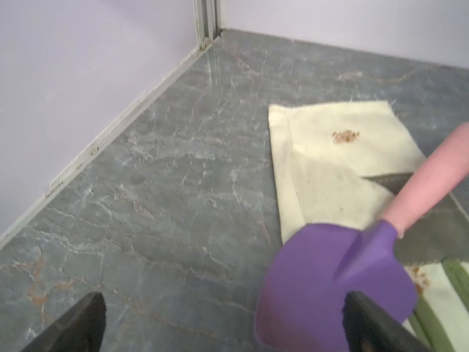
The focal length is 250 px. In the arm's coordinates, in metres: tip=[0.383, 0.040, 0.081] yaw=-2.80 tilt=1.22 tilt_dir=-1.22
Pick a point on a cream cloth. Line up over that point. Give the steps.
Cream cloth: at (331, 163)
Where the gripper would land: (222, 342)
Error right in the picture ≈ 0.098 m
Error up in the picture ≈ 0.121 m
Picture right, in the arm's axes = (cos(yaw), sin(yaw)) = (cos(-2.80), sin(-2.80)) = (-0.942, -0.335)
Picture up, in the arm's axes = (-sin(yaw), cos(yaw)) = (0.335, -0.942)
Move = error right × picture right + error up × picture up = 0.098 × (-0.942, -0.335) + 0.121 × (0.335, -0.942) = (-0.052, -0.147) m
Target = tip + move = (0.383, 0.040) + (-0.052, -0.147) = (0.331, -0.107) m
Distance to move = √((-0.052)² + (-0.147)²) = 0.156 m
Already lined up (within 0.02 m)? 0.156 ≥ 0.02, so no
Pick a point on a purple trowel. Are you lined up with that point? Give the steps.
Purple trowel: at (320, 284)
Where the gripper would land: (222, 342)
Error right in the picture ≈ 0.058 m
Error up in the picture ≈ 0.023 m
Picture right, in the arm's axes = (cos(yaw), sin(yaw)) = (cos(-2.80), sin(-2.80)) = (-0.942, -0.335)
Picture up, in the arm's axes = (-sin(yaw), cos(yaw)) = (0.335, -0.942)
Move = error right × picture right + error up × picture up = 0.058 × (-0.942, -0.335) + 0.023 × (0.335, -0.942) = (-0.047, -0.041) m
Target = tip + move = (0.383, 0.040) + (-0.047, -0.041) = (0.336, -0.001) m
Distance to move = √((-0.047)² + (-0.041)²) = 0.062 m
Lined up (within 0.02 m)? 0.062 ≥ 0.02, so no
